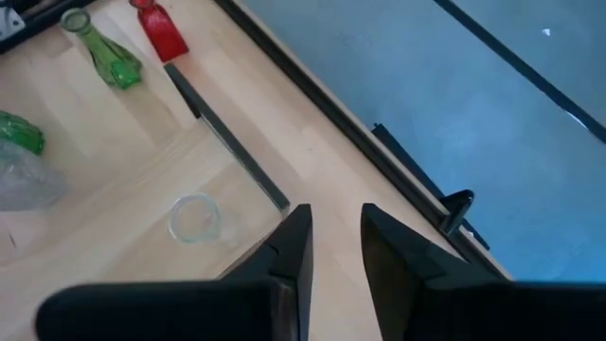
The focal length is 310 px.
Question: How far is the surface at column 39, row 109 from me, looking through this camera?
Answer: 19.7 in.

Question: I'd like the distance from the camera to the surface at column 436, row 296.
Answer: 2.1 in.

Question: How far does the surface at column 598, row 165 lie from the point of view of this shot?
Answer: 56.6 in.

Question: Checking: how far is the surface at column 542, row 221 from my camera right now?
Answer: 53.5 in.

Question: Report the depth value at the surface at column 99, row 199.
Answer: 16.7 in.

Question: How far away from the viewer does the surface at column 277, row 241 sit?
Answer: 3.0 in.

